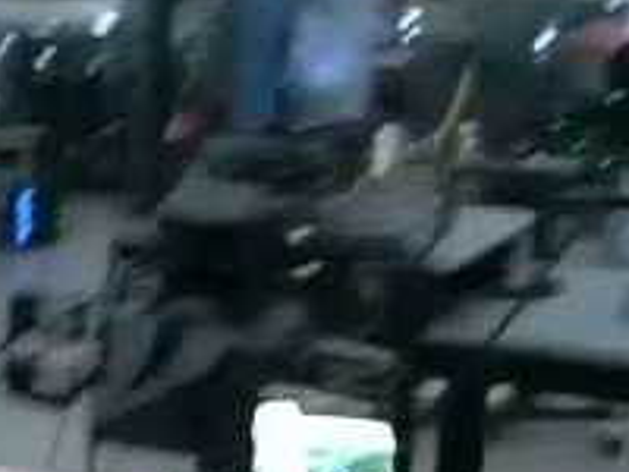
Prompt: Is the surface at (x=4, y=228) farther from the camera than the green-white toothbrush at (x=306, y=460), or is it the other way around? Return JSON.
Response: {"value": "surface at (x=4, y=228)"}

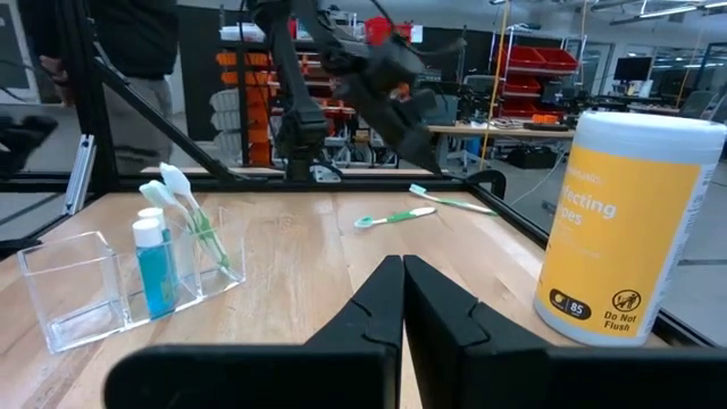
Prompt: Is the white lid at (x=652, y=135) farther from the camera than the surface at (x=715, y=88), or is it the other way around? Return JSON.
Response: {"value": "surface at (x=715, y=88)"}

